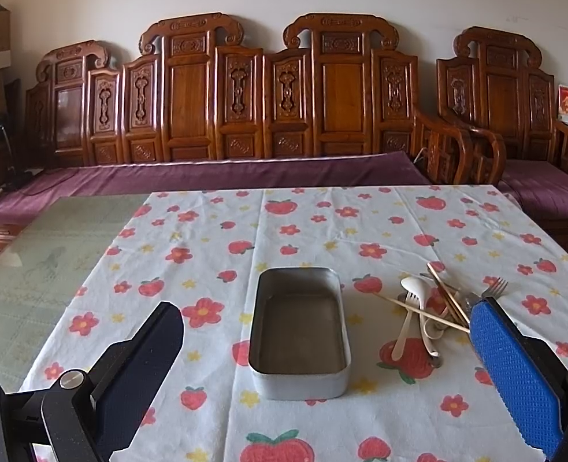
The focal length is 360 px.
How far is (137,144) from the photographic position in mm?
1593

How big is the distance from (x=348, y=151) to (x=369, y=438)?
4.441 ft

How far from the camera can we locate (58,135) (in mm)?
1606

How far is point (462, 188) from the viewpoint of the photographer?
0.93m

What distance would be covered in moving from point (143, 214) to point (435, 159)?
1.04 m

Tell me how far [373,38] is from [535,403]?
1649mm

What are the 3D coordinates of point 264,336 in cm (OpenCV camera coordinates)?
(-3.0, 15.5, 50.6)

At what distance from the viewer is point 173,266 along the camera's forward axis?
67.3cm

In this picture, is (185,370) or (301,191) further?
(301,191)

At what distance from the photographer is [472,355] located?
16.99 inches

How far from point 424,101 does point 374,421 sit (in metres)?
1.53

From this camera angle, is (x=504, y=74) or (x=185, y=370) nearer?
(x=185, y=370)

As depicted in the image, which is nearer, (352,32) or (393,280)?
(393,280)

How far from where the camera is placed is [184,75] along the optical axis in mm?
1497

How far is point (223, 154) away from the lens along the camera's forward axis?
1591 mm

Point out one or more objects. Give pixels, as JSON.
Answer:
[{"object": "fork", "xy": [492, 288]}]

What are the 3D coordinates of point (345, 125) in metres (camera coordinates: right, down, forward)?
(0.268, -0.470, 1.517)

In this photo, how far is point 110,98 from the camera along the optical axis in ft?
5.07
